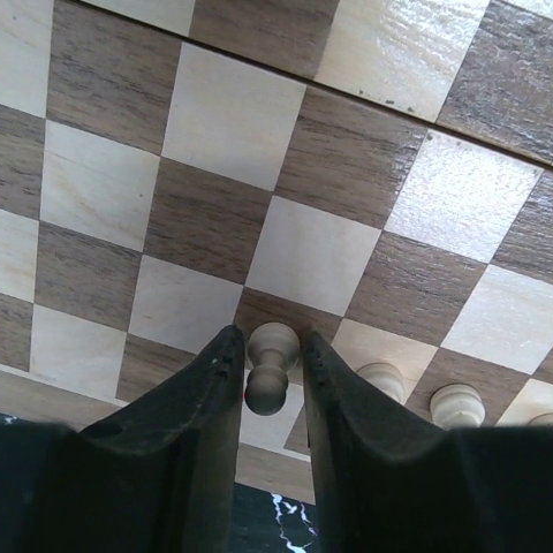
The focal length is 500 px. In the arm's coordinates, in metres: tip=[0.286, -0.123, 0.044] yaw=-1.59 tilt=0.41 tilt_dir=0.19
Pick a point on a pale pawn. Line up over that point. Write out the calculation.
Pale pawn: pixel (269, 366)
Going straight down, the gripper lands at: (271, 340)
Offset right in the image ~ 0.001 m
Offset up in the image ~ 0.002 m
Image right, in the arm's axes = (cos(yaw), sin(yaw)) = (cos(-1.59), sin(-1.59)) = (-0.019, -1.000)
Image up, in the arm's axes = (-sin(yaw), cos(yaw)) = (1.000, -0.019)
Move = offset right * image right + offset up * image up = 0.001 * (-0.019, -1.000) + 0.002 * (1.000, -0.019) = (0.002, -0.001) m
Goal = tip + move = (0.286, -0.123) + (0.002, -0.001) = (0.288, -0.124) m
Distance to move = sqrt(0.002**2 + (-0.001)**2) = 0.002 m
Lined up already (within 0.02 m)? 0.002 < 0.02, so yes
